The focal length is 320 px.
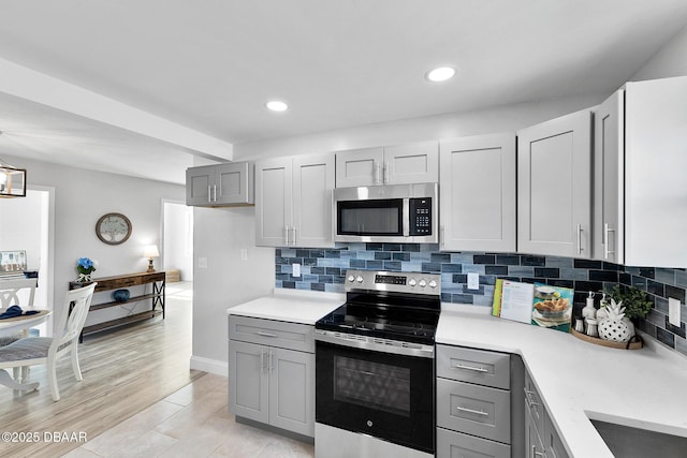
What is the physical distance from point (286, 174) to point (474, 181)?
4.63 ft

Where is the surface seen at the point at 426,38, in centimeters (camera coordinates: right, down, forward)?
(38, -87, 146)

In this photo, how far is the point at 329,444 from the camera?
2.04m

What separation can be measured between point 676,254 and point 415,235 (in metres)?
1.21

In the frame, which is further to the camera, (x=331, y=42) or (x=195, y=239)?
(x=195, y=239)

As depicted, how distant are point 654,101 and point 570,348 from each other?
1.20 metres

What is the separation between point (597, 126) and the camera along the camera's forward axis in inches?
58.7

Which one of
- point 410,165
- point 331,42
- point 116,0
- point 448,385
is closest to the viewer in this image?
point 116,0

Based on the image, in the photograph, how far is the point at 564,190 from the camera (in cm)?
165

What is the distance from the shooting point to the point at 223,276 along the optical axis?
3.25 m

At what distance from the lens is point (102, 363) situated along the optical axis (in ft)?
11.7

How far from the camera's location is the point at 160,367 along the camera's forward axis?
3480mm

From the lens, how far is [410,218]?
215cm

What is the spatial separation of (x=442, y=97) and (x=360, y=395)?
1972mm

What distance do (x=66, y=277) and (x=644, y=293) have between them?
5.98 metres

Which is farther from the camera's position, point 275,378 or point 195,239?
point 195,239

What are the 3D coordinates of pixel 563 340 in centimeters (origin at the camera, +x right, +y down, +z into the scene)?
(123, 62, 179)

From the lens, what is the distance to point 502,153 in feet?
6.46

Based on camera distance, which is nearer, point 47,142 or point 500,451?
point 500,451

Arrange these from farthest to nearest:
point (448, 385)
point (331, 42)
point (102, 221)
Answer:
point (102, 221), point (448, 385), point (331, 42)

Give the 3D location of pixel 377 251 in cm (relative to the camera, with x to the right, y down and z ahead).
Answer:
(27, 18, 260)

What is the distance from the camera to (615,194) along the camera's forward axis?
4.33 feet

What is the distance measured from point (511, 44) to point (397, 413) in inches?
80.1
